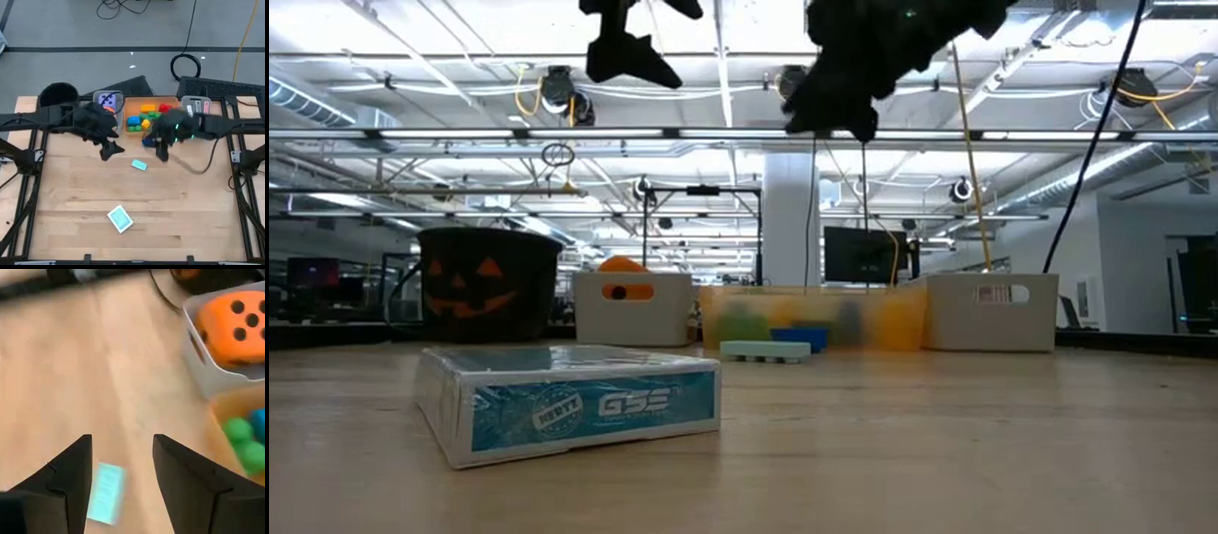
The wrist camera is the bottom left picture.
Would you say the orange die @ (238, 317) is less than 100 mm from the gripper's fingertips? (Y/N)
N
